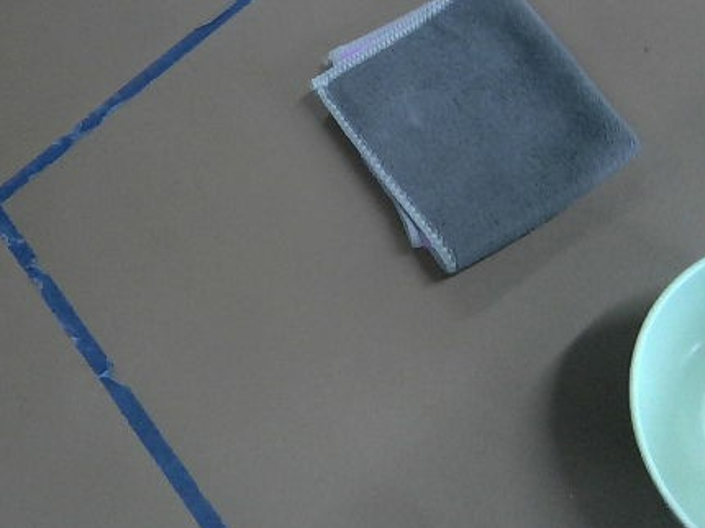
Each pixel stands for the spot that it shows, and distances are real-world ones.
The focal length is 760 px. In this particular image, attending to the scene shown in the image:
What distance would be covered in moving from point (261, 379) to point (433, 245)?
10.7 cm

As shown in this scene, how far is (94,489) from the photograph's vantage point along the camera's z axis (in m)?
0.37

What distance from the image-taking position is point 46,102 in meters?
0.44

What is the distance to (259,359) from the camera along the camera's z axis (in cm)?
37.7

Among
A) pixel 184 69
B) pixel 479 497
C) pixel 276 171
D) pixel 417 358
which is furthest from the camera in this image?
pixel 184 69

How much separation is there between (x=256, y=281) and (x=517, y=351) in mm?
135

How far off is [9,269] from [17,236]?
19mm

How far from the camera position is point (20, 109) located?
1.462ft

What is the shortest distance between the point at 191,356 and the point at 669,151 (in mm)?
261

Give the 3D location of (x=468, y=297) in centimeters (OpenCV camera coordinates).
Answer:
(5.7, 1.6, 37.0)

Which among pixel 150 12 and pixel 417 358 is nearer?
pixel 417 358

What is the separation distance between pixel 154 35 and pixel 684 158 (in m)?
0.30

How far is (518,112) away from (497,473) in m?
0.18

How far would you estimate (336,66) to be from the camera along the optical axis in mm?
409

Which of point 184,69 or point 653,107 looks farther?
point 184,69

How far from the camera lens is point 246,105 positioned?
1.388 feet

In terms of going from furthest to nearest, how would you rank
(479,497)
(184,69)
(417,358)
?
1. (184,69)
2. (417,358)
3. (479,497)

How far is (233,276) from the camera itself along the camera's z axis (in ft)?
1.29

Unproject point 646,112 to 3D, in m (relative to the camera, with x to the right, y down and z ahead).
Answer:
(0.151, -0.078, 0.384)

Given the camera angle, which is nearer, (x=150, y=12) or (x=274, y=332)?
(x=274, y=332)

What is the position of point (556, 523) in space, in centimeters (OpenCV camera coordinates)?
(8.9, 11.3, 33.3)

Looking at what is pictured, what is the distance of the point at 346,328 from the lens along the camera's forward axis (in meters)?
0.38

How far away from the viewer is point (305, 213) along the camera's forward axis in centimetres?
39.7
